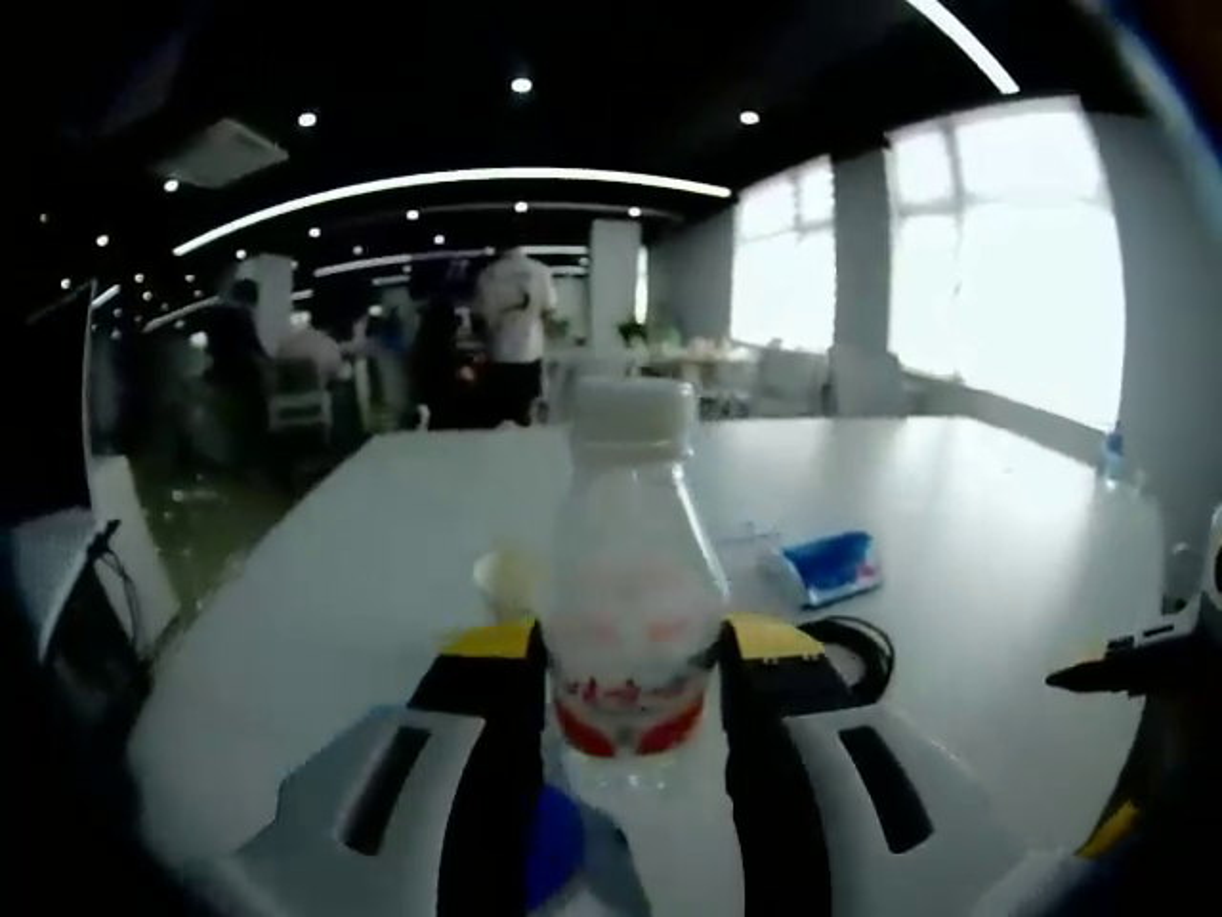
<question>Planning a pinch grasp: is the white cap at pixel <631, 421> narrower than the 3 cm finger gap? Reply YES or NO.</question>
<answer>YES.</answer>
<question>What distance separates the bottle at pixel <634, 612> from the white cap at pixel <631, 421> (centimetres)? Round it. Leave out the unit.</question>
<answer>4</answer>
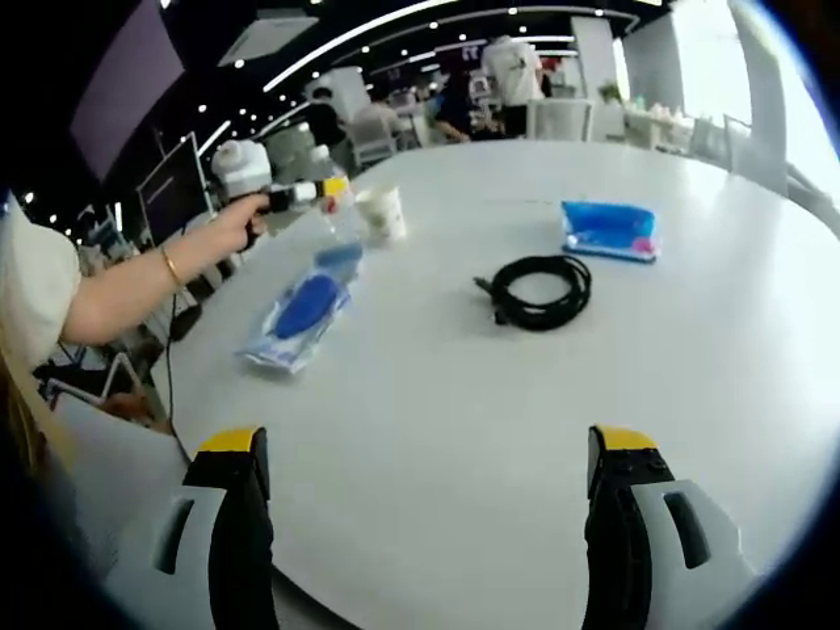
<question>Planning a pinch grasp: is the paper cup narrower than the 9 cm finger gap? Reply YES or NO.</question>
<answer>YES.</answer>
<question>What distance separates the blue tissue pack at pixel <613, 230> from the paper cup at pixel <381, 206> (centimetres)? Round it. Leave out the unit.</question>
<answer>32</answer>
